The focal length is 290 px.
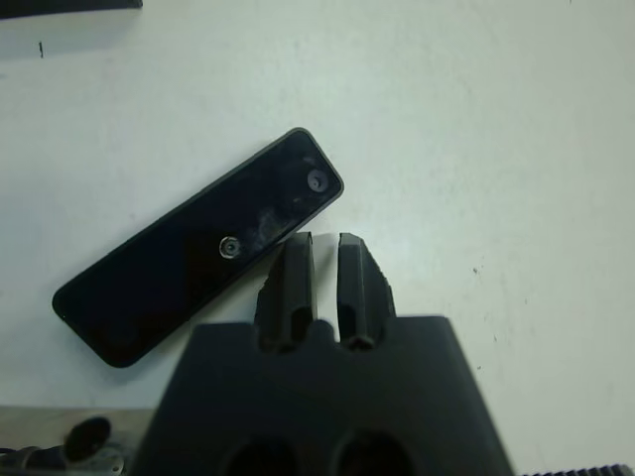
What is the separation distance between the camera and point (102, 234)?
92 mm

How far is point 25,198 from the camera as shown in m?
0.085

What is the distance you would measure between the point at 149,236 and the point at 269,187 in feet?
0.128

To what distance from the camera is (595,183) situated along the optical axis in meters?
0.182

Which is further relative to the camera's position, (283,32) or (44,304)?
(283,32)

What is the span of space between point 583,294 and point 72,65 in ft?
0.870

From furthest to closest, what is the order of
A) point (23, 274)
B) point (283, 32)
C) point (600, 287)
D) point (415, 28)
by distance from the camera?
point (600, 287), point (415, 28), point (283, 32), point (23, 274)

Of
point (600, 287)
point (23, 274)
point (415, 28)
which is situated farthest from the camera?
point (600, 287)

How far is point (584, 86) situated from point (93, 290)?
273mm

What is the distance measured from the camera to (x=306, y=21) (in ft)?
0.378

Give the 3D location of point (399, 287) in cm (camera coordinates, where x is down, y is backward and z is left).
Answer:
(1.5, -13.1, -3.2)

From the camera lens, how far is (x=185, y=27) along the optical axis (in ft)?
0.328

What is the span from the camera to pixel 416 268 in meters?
0.134

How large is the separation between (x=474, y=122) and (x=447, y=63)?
0.100 ft

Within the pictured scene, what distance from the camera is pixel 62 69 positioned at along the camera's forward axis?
88 millimetres

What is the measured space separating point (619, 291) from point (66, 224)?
0.971ft

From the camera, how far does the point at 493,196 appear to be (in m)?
0.151

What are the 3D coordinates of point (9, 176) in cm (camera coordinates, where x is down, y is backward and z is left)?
(-2.3, -8.3, 9.4)

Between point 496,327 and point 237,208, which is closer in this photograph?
point 237,208

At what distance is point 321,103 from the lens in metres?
0.118

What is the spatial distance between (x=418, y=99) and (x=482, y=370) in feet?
0.443

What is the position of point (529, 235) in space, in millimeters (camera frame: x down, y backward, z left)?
(-10, -160, -110)

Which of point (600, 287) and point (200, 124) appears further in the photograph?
point (600, 287)
